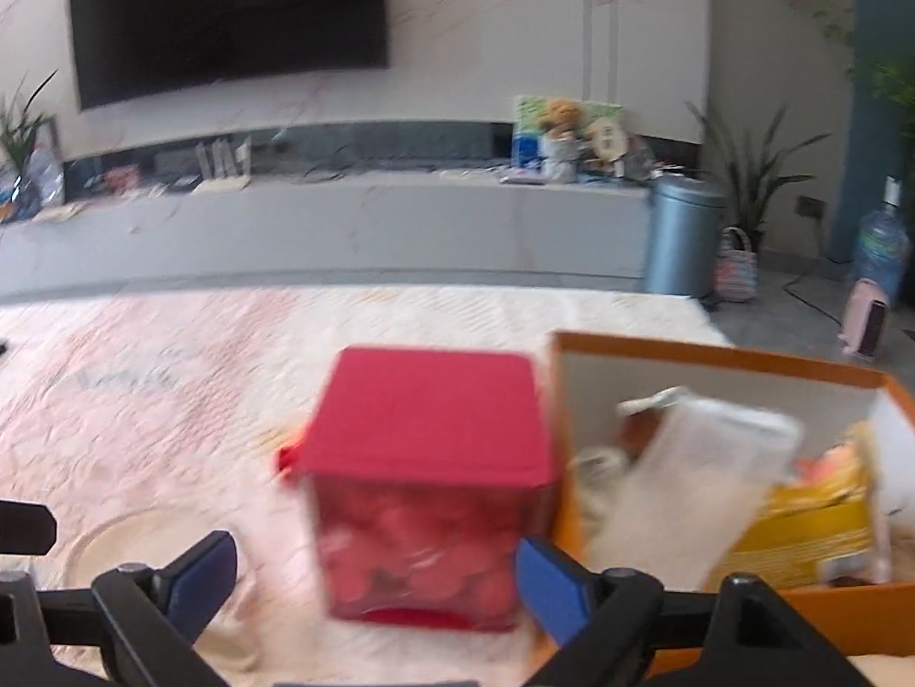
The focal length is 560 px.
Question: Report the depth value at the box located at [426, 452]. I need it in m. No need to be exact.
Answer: 0.26 meters

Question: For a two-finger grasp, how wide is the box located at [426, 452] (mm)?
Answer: 115 millimeters

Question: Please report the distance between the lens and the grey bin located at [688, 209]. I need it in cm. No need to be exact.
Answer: 144 centimeters

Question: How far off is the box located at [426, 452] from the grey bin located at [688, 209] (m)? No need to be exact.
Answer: 1.62 meters

